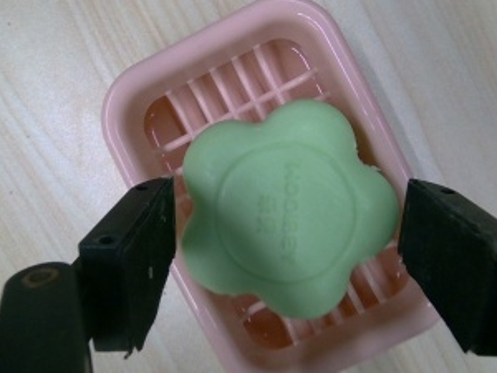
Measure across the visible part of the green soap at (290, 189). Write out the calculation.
True size: about 6.1 cm
Endpoints: (288, 315), (293, 101)
Size in the image = sqrt((293 - 288)^2 + (315 - 101)^2) = 214 px
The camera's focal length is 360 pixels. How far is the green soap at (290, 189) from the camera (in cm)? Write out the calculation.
Distance = focal length * true size / size in the image = 360 * 6.1 / 214 = 10.3 cm
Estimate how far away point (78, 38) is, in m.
0.150
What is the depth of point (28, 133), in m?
0.153
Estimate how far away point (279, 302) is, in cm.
10.3
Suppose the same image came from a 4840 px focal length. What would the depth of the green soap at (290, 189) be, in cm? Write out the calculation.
Distance = focal length * true size / size in the image = 4840 * 6.1 / 214 = 138.0 cm
